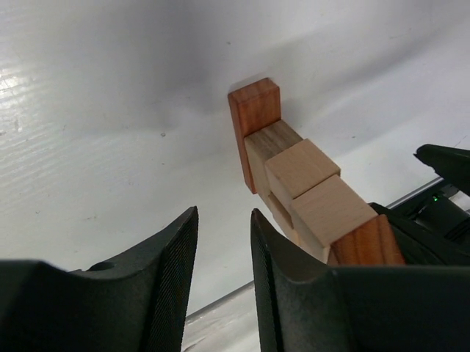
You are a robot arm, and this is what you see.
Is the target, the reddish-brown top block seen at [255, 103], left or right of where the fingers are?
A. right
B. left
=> A
